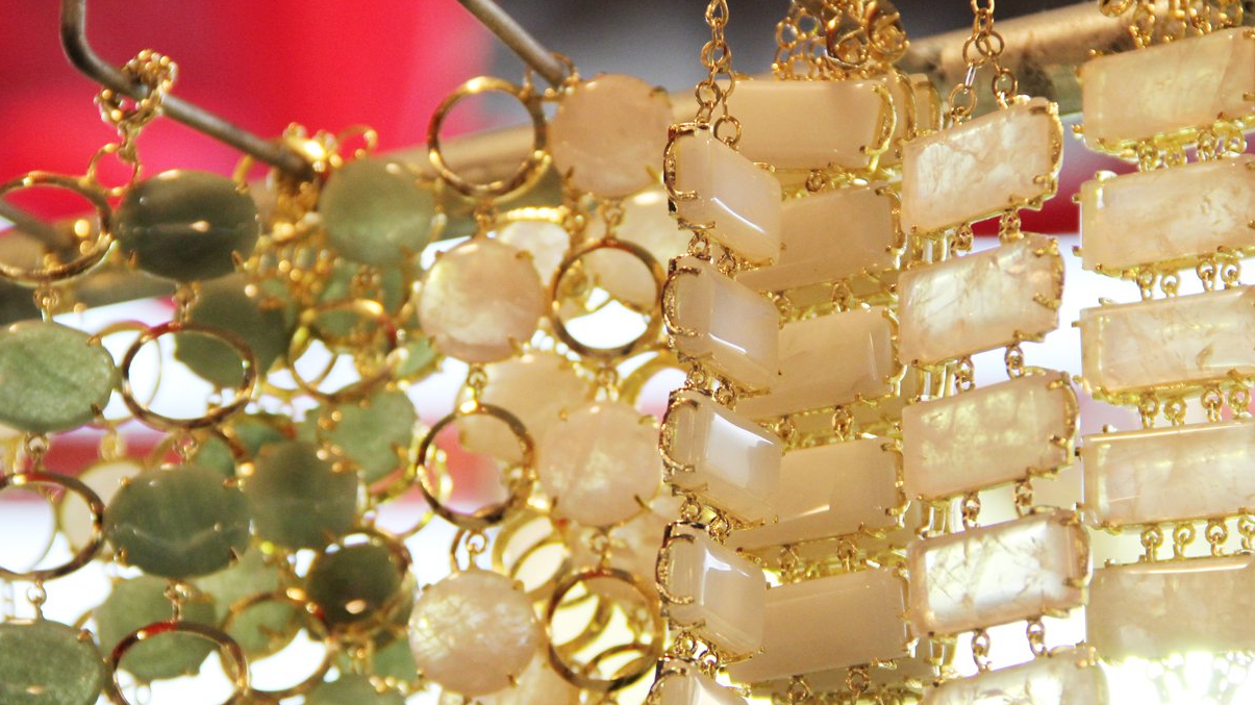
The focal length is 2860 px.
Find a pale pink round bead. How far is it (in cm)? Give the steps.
Pixel: (474, 631)
Edges: (410, 648), (535, 619)
Span in pixels = √((535 − 410)² + (648 − 619)²) = 128 px
Physical span ≈ 1.8 cm
Distance = focal length × physical span ÷ span in pixels = 2860 × 1.8 ÷ 128 = 40.2 cm
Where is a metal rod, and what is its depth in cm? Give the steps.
Pixel: (169, 104)
Edges: (61, 26), (310, 176)
Span in pixels = √((310 − 61)² + (176 − 26)²) = 291 px
Physical span ≈ 4.1 cm
Distance = focal length × physical span ÷ span in pixels = 2860 × 4.1 ÷ 291 = 40.3 cm
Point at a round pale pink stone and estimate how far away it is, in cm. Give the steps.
Pixel: (481, 300)
Edges: (431, 340), (533, 262)
Span in pixels = √((533 − 431)² + (340 − 262)²) = 128 px
Physical span ≈ 1.8 cm
Distance = focal length × physical span ÷ span in pixels = 2860 × 1.8 ÷ 128 = 40.2 cm
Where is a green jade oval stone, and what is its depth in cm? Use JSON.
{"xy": [30, 675], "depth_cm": 38.6}
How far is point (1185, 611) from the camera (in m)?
0.342
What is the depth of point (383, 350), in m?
0.430
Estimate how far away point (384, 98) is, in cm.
53.3
